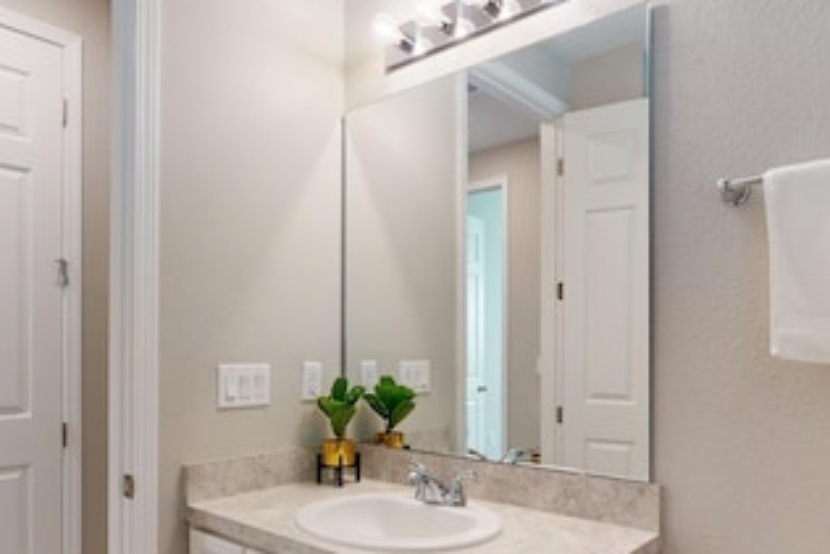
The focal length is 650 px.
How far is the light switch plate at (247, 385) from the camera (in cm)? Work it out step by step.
Edges: (216, 385), (271, 385)
Real span ≈ 14.6 cm
Span in the image = 271 - 216 = 55 px
Distance = focal length * real span / span in the image = 650 * 14.6 / 55 = 172.5 cm
